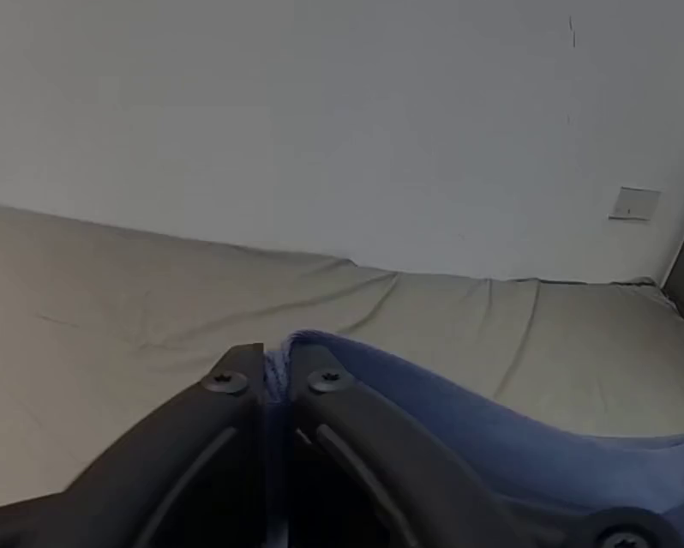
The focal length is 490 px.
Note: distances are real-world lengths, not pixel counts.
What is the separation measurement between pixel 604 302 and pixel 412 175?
2.270 ft

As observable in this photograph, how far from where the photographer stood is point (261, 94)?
93.6 centimetres

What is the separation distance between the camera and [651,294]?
4.468ft

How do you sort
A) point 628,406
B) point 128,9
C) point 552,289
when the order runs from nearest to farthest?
1. point 128,9
2. point 628,406
3. point 552,289

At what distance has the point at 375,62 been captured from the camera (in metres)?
0.926

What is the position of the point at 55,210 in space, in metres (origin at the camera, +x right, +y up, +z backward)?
(-0.685, 0.122, -1.033)

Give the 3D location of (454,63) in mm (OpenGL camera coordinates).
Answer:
(250, 429, -948)

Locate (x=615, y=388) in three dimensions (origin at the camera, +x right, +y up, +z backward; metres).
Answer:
(0.598, -0.282, -0.983)

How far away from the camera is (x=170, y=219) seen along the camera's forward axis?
1078 millimetres

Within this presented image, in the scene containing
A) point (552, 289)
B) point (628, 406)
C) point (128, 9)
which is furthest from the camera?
point (552, 289)

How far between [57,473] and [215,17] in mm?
845

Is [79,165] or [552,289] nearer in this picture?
[79,165]

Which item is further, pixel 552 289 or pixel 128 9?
pixel 552 289

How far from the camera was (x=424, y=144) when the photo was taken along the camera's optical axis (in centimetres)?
104.5

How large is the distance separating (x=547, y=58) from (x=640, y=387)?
0.768 meters

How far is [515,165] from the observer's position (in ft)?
3.638

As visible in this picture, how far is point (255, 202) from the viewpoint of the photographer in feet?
3.533

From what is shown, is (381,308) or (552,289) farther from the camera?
(552,289)

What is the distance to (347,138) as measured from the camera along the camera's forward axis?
101.5 centimetres

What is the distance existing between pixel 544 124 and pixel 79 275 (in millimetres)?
1080

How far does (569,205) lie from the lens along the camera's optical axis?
119.7cm

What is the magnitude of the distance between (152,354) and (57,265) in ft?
1.039

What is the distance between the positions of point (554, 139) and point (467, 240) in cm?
32.5
